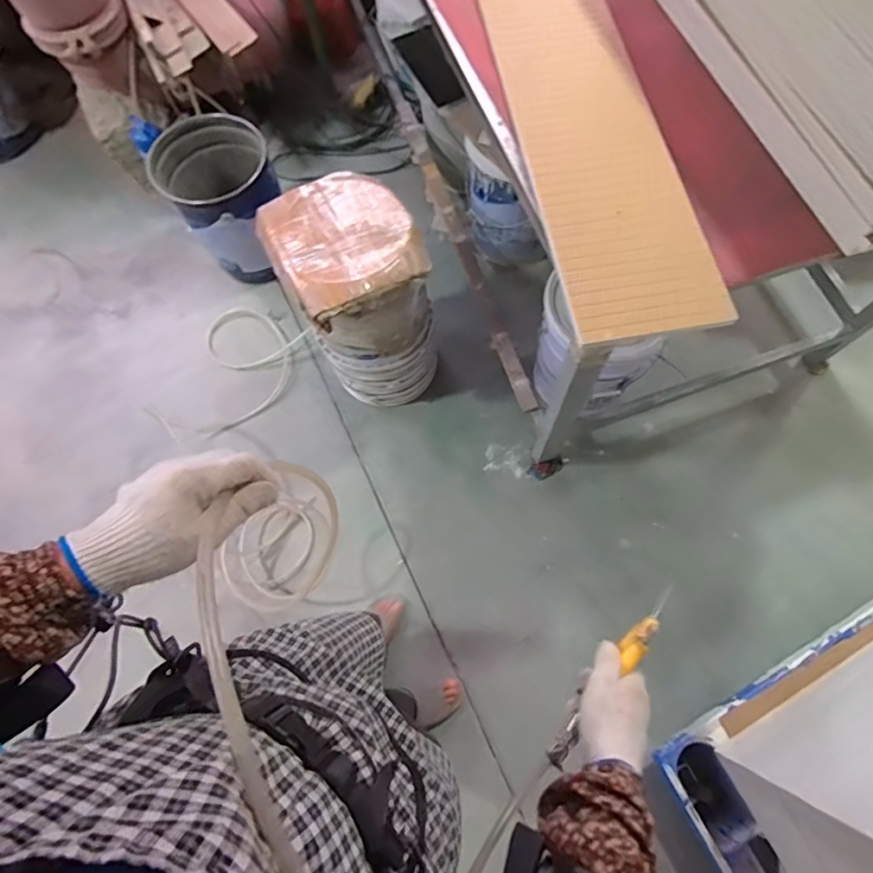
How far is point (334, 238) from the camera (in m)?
0.94
